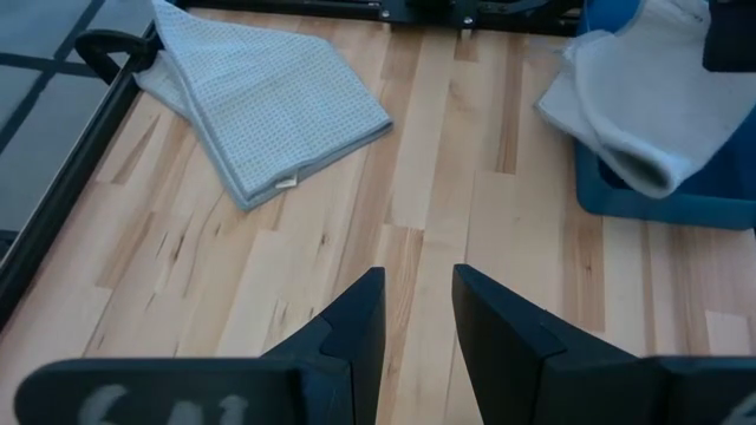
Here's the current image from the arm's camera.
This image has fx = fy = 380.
1. Find the gripper displacement, left-right and up-down in the camera view, that aligns it with the light grey towel near (281, 110).
left by 0.135 m; up by 0.018 m
2. How far forward must the end effector still travel before its fingertips come level with the light grey towel near (281, 110)?
0.390 m
